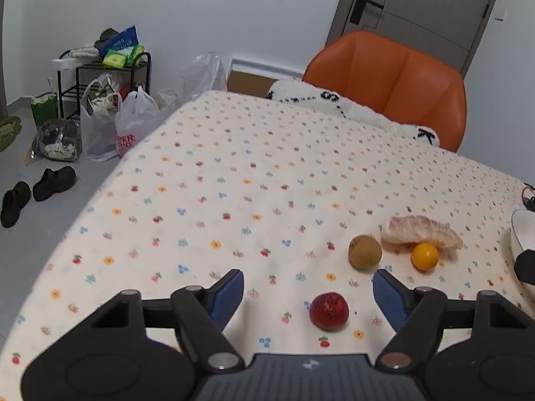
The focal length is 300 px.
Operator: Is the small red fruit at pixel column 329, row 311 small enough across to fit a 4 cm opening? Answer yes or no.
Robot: yes
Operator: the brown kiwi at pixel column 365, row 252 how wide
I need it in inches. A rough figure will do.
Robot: Around 1 in across.
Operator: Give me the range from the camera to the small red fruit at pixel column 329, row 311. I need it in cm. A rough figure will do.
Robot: Estimated at 17 cm.
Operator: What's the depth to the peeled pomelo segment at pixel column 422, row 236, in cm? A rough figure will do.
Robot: It's 25 cm away.
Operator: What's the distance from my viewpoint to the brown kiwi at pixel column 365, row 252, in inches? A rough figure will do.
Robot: The depth is 9 in.
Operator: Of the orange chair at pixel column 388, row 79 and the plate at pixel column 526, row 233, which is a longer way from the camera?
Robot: I think the orange chair.
